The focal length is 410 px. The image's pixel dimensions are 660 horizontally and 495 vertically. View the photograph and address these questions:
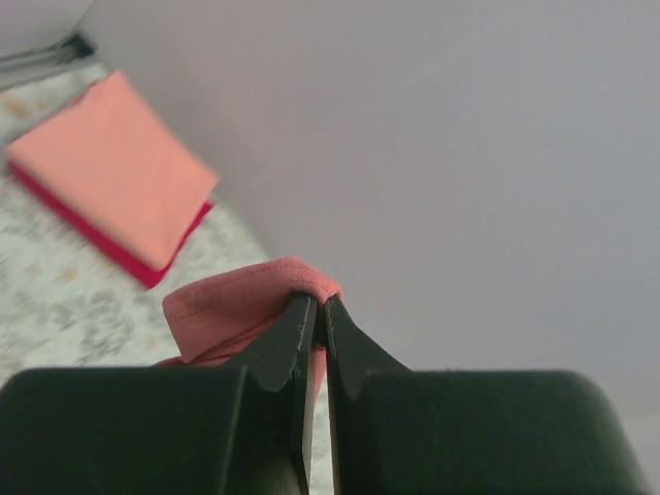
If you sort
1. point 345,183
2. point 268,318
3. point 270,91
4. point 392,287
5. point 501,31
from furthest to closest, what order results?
point 392,287 > point 345,183 > point 270,91 > point 501,31 > point 268,318

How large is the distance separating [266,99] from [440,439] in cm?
69.4

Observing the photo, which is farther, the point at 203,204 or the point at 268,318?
the point at 203,204

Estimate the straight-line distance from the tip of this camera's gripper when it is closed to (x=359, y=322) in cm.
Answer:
74.9

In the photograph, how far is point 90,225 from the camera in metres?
0.520

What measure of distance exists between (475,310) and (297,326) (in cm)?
75.5

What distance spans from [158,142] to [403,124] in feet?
1.264

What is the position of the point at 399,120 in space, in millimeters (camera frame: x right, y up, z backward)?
(121, 205, -630)

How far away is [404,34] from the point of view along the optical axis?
0.562m

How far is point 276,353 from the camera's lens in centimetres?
8.8

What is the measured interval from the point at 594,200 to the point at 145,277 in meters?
0.686

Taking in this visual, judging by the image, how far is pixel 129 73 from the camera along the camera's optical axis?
27.40 inches

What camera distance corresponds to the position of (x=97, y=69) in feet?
2.192

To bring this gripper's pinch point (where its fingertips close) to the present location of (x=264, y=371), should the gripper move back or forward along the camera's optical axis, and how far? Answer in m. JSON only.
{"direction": "back", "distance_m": 0.072}

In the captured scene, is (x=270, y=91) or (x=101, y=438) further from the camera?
(x=270, y=91)

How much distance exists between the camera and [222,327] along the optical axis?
152mm

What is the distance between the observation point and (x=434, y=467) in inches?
1.19

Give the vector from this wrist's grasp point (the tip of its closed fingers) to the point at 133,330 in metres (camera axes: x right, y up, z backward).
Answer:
(-0.252, -0.088, -0.391)

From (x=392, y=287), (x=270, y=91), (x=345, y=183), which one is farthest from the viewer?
(x=392, y=287)

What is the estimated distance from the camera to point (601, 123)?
1.850 ft

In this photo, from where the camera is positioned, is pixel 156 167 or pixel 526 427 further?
pixel 156 167

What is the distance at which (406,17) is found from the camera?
21.62 inches

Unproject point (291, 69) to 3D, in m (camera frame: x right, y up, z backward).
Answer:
(-0.048, 0.283, -0.627)

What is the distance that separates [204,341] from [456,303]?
71.3cm

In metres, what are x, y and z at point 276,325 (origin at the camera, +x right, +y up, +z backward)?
(-0.012, -0.020, -0.108)

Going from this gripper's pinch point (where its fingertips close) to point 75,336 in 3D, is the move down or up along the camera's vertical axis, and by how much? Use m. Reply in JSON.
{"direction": "down", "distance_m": 0.085}

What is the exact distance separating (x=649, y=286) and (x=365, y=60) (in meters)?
0.604
